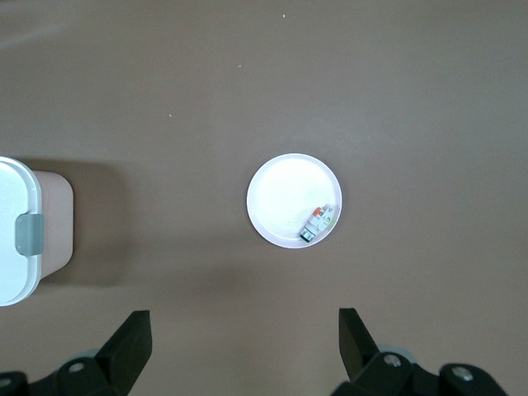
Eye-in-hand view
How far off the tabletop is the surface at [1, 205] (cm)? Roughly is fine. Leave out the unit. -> 16
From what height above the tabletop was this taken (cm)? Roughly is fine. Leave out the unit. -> 64
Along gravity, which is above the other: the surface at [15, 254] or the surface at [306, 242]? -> surface at [15, 254]
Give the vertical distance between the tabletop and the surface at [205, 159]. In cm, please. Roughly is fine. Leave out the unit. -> 0
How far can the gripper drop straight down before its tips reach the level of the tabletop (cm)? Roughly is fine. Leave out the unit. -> 48
